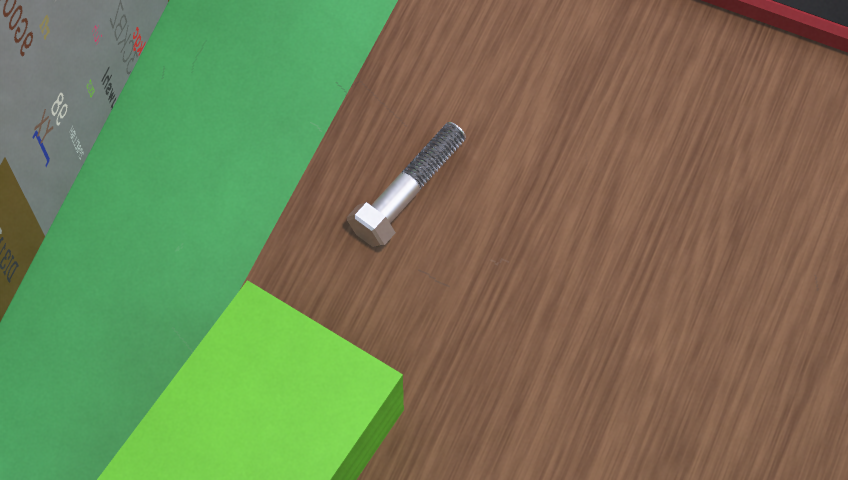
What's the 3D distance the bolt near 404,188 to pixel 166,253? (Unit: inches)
2.1 inches

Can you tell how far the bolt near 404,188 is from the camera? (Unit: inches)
13.5 inches

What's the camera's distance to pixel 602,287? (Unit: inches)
13.4 inches

